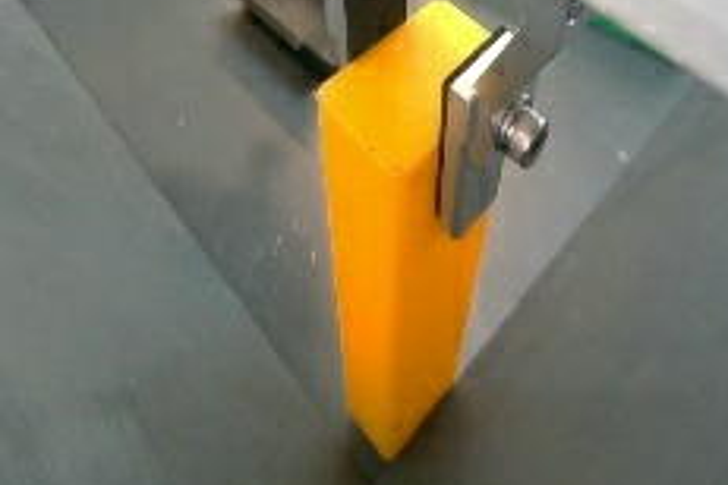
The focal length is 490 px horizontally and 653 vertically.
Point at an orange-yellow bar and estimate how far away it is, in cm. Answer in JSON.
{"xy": [404, 288], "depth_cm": 15.4}
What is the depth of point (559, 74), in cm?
38.8
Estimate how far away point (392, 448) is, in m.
0.231
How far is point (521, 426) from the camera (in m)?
0.194
